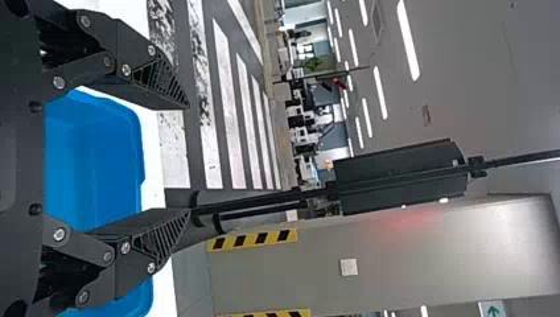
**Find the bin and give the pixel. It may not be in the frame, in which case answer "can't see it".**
(99, 159)

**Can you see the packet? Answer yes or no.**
No

